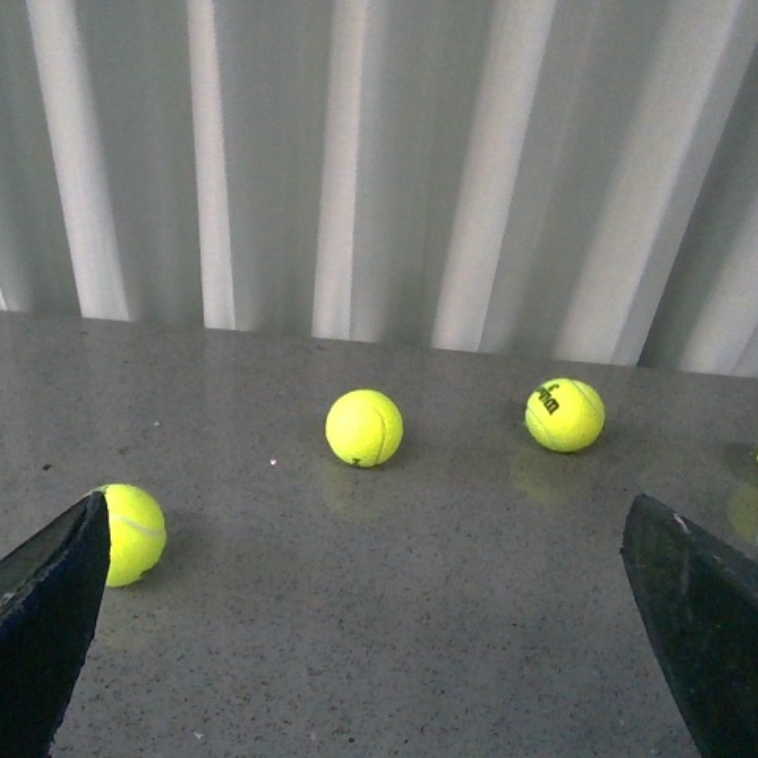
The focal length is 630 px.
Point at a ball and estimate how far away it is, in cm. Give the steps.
Pixel: (362, 422)
Opposite edges: (326, 427), (403, 427)
Apparent size = 403 - 326 = 77 px
True size ≈ 6.6 cm
Distance from the camera = focal length × true size / apparent size = 630 × 6.6 / 77 = 54.0 cm
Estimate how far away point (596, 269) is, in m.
0.693
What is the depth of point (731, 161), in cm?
62.9
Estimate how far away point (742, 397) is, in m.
0.709
